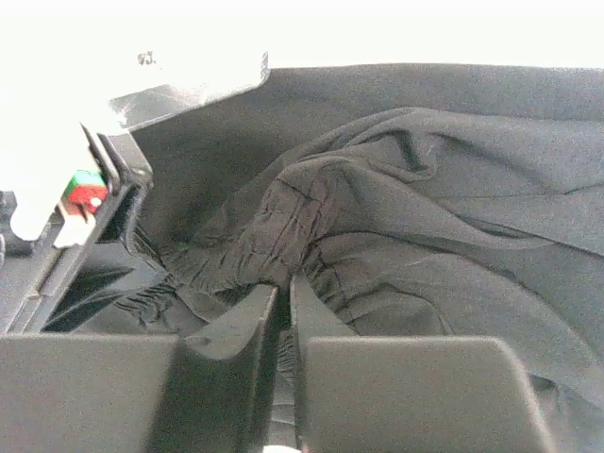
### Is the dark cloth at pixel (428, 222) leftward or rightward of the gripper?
right

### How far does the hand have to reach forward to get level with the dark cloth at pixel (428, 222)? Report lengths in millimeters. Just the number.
27

